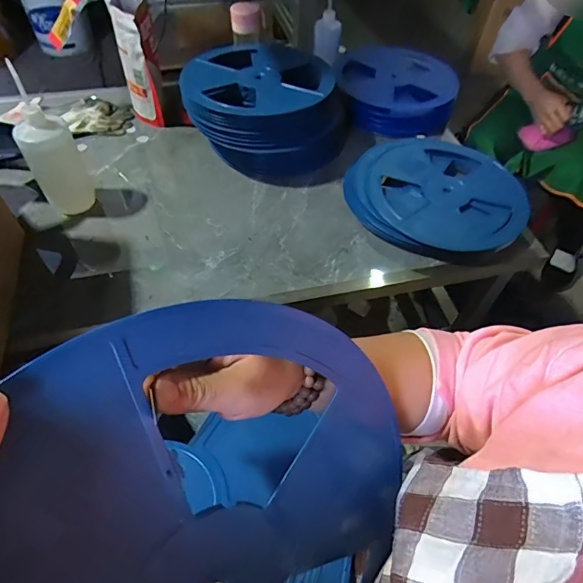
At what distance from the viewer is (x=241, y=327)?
0.23 meters

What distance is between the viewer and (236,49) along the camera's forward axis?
104.0cm

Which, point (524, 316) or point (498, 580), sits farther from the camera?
point (524, 316)

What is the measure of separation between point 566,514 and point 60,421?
0.23m

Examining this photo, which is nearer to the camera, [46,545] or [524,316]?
[46,545]

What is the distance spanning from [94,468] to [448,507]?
0.646 feet

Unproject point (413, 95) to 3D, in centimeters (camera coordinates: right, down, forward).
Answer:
(31.4, -50.2, 110.0)

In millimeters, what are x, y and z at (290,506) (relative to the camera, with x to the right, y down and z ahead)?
(-1, 132, 263)

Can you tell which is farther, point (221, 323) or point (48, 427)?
point (221, 323)

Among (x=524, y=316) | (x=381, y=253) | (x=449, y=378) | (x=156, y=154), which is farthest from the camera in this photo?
(x=524, y=316)

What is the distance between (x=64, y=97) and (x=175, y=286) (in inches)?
28.15

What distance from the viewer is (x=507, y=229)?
33.59 inches

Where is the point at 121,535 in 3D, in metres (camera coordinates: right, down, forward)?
(-0.082, 0.117, 0.206)

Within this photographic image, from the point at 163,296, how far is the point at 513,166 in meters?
1.06

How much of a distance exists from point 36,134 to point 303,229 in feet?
1.65

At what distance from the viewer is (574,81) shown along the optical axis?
4.084 ft

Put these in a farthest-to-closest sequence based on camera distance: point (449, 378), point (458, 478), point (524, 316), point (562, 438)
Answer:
1. point (524, 316)
2. point (449, 378)
3. point (458, 478)
4. point (562, 438)

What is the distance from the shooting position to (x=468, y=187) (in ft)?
2.98

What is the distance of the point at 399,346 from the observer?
1.221 ft

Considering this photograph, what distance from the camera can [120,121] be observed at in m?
1.07

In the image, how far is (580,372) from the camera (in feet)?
0.79

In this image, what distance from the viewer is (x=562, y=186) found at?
1.24 m

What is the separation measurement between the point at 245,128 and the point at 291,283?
1.150 ft
